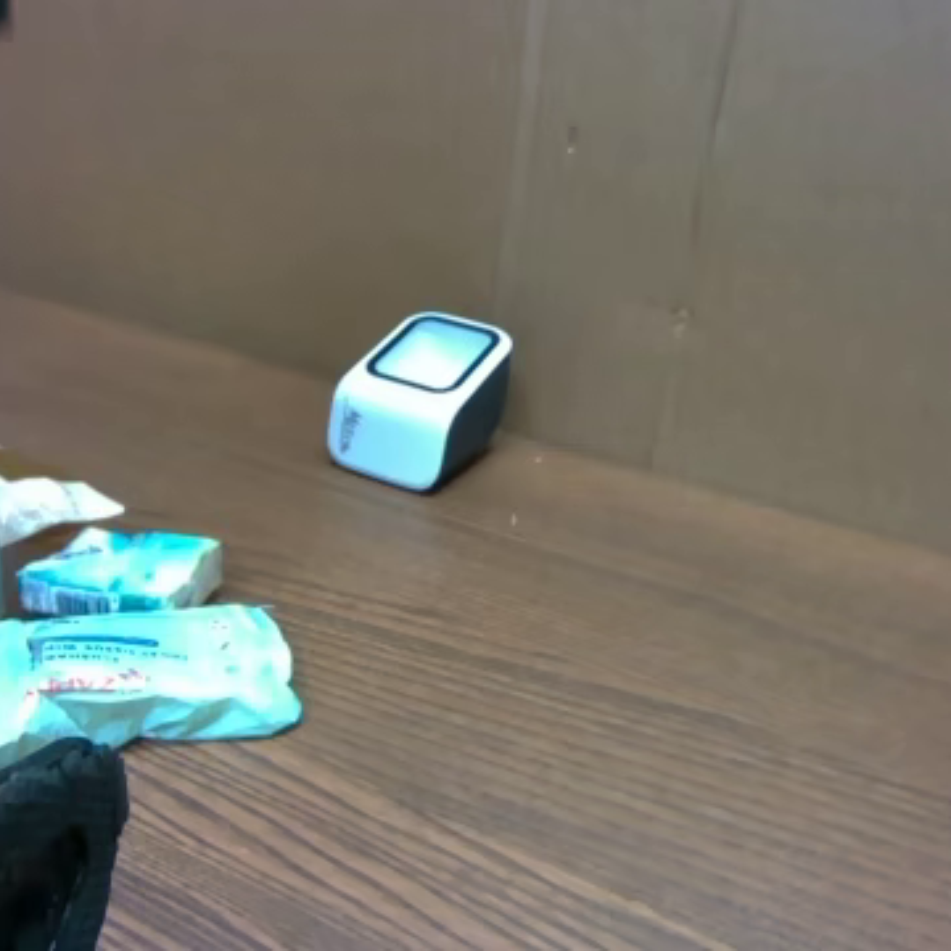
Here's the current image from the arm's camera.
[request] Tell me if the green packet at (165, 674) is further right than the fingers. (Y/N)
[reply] N.
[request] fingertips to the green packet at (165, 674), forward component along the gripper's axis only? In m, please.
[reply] 0.203 metres.
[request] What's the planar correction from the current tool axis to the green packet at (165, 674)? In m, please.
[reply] Left: 0.159 metres, down: 0.144 metres.
